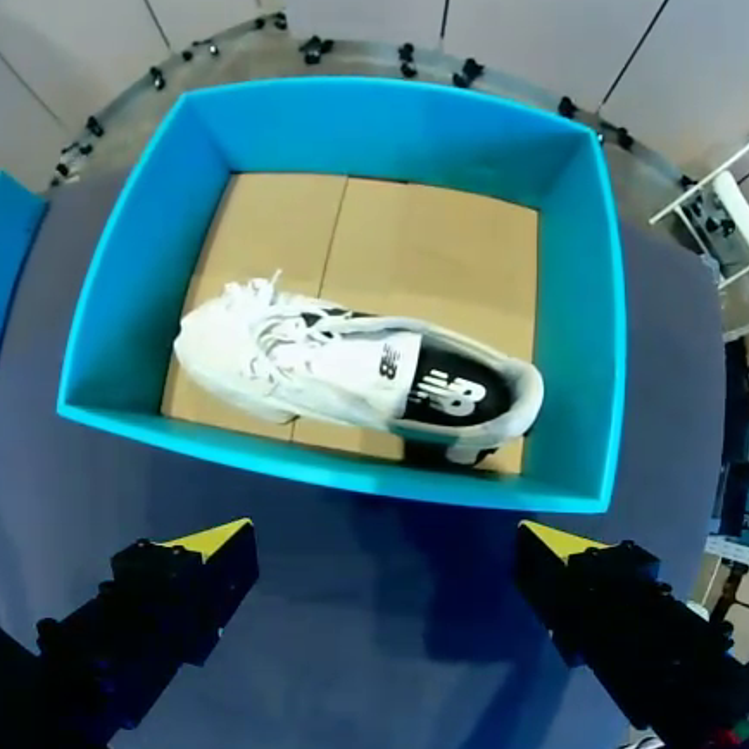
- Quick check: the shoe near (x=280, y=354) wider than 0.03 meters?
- yep
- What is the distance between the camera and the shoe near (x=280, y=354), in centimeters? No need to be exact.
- 24 centimeters
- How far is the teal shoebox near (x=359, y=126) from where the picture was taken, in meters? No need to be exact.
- 0.26 meters
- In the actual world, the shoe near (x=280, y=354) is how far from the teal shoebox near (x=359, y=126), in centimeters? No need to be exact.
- 22 centimeters
